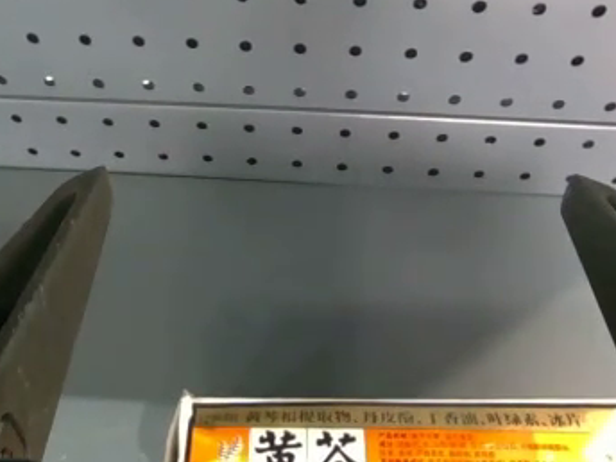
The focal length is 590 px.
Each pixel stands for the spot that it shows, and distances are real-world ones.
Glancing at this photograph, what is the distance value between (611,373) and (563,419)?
0.084 metres

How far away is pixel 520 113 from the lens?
11.74 inches

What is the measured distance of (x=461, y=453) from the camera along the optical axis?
19.8 cm

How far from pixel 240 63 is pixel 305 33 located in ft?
0.120

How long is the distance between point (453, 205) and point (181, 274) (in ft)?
0.501

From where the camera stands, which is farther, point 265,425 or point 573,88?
point 573,88

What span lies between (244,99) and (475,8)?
0.120m

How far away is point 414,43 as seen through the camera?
270 millimetres

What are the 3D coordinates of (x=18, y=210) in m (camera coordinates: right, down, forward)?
(-0.164, -0.012, 0.329)

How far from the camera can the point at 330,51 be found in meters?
0.275

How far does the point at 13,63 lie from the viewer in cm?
29.1

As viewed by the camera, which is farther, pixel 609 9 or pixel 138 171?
pixel 138 171

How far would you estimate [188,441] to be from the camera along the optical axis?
0.626 ft

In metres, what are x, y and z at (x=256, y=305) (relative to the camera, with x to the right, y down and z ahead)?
(-0.026, 0.037, 0.293)

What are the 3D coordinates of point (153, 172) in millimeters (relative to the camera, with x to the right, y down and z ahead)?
(-92, -34, 344)

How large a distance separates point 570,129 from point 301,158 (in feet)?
0.464

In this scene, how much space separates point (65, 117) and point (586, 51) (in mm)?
266

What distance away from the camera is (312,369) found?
0.276 meters

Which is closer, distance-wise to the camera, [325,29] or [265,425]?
[265,425]

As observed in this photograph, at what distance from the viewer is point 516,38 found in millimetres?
265

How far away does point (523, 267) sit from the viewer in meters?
0.306
